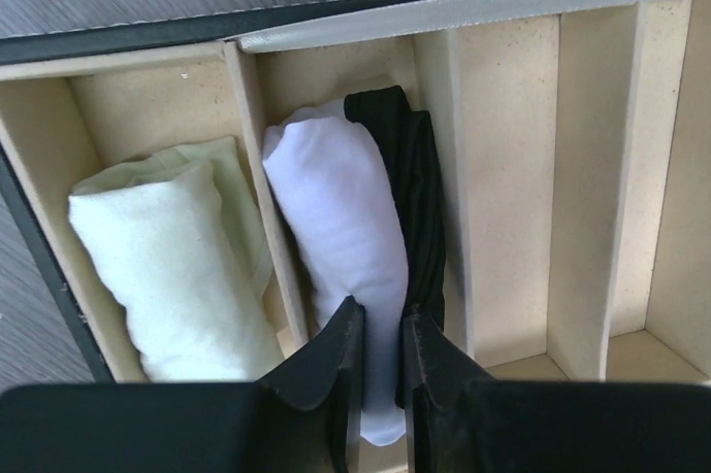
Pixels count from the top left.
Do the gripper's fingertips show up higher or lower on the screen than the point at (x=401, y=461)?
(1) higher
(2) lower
(1)
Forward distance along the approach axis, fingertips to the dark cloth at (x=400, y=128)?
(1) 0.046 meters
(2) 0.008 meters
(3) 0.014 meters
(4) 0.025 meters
(1)
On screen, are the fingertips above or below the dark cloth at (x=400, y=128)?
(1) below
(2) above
(1)
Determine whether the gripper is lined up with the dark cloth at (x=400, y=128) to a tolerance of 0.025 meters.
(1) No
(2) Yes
(1)
